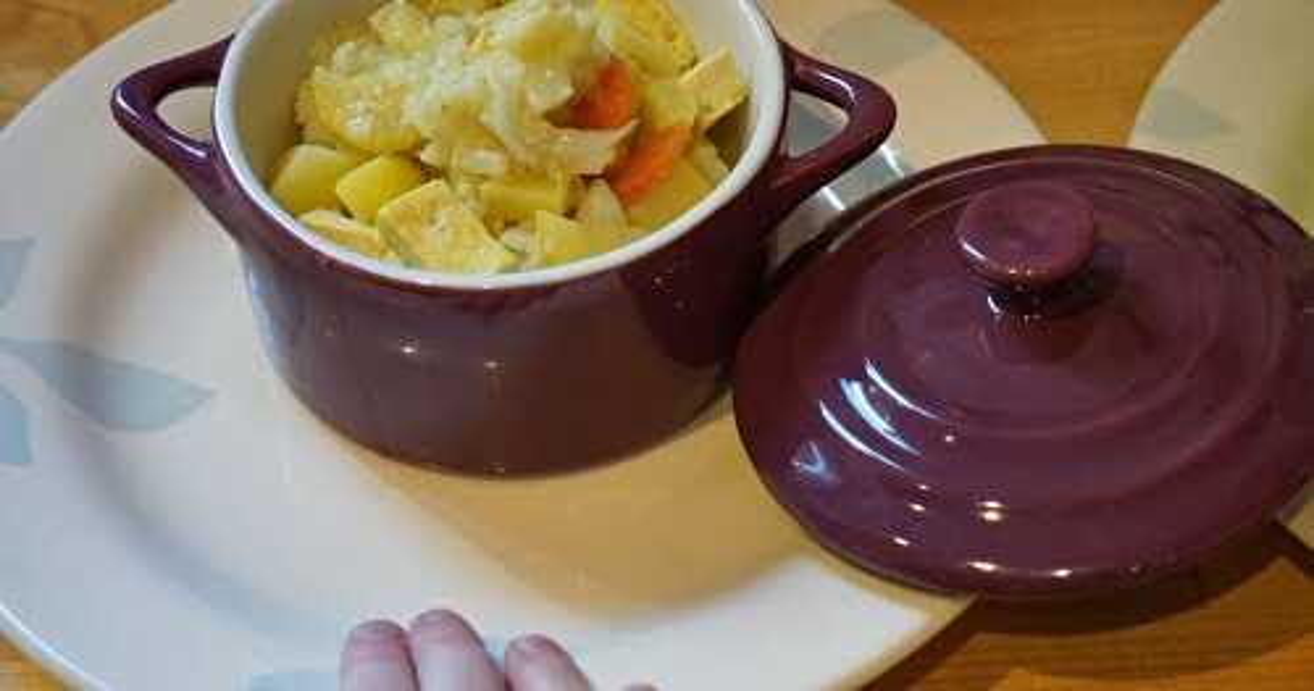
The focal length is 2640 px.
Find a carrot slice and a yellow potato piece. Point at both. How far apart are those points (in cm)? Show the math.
Carrot slice: pixel (650, 161), depth ≈ 50.6 cm
Yellow potato piece: pixel (440, 232), depth ≈ 49.0 cm
Offset in the image plane ≈ 4.1 cm
Depth offset = 50.6 - 49.0 = 1.6 cm
Total distance = √(offset in the image plane² + depth offset²) = √(4.1² + 1.6²) = 4.4 cm
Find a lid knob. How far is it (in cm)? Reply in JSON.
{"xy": [1026, 235], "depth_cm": 47.0}
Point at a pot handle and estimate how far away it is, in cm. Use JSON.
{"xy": [844, 143], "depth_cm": 50.7}
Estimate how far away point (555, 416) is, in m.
0.50
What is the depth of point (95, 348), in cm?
53.8
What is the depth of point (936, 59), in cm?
57.7
